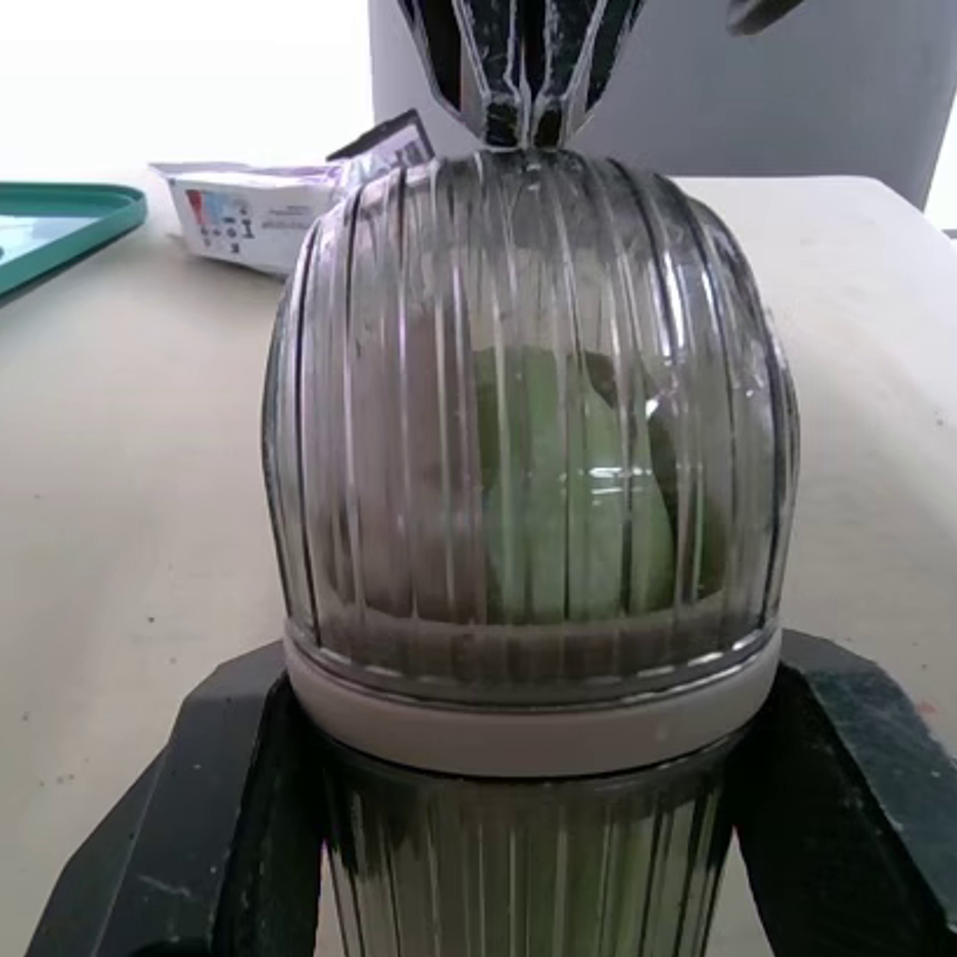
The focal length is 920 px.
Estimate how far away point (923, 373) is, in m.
0.31
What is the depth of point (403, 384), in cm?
6.5
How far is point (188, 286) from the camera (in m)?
0.41
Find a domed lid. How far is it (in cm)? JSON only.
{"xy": [532, 398], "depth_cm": 6.4}
